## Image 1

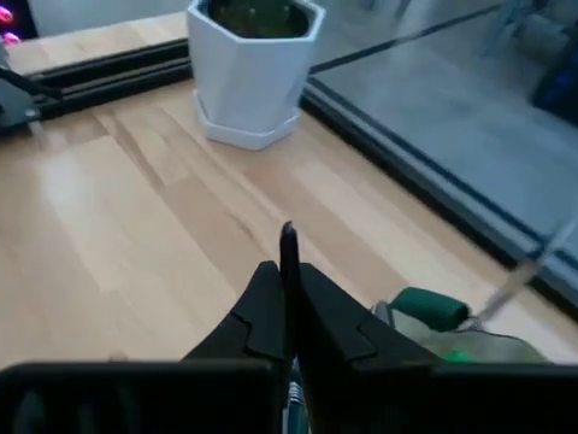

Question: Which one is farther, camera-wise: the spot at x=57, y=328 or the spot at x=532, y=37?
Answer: the spot at x=532, y=37

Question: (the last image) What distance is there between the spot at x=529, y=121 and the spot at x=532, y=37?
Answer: about 1.02 metres

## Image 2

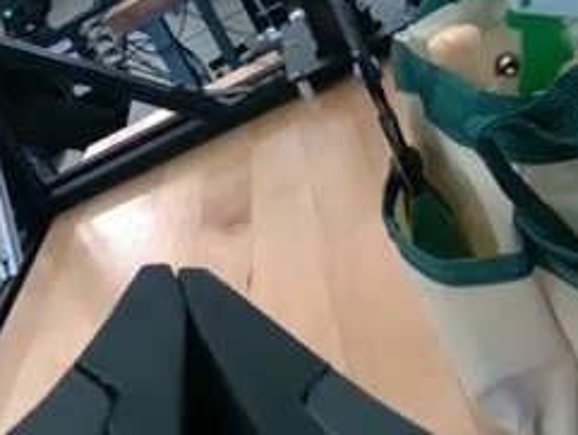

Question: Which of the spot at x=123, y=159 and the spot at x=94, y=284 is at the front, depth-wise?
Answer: the spot at x=94, y=284

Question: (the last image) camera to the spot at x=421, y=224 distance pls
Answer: about 0.28 metres

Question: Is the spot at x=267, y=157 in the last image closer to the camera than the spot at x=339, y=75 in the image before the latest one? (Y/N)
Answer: Y

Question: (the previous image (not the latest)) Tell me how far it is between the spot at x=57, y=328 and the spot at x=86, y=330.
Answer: about 0.02 metres

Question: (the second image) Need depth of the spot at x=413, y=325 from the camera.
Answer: about 0.40 metres

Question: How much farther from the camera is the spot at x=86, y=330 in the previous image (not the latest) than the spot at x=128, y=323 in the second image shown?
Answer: 0.21 metres

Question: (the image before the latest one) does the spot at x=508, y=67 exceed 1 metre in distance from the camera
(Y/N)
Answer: Y

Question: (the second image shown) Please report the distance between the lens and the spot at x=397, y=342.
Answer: about 0.40 metres

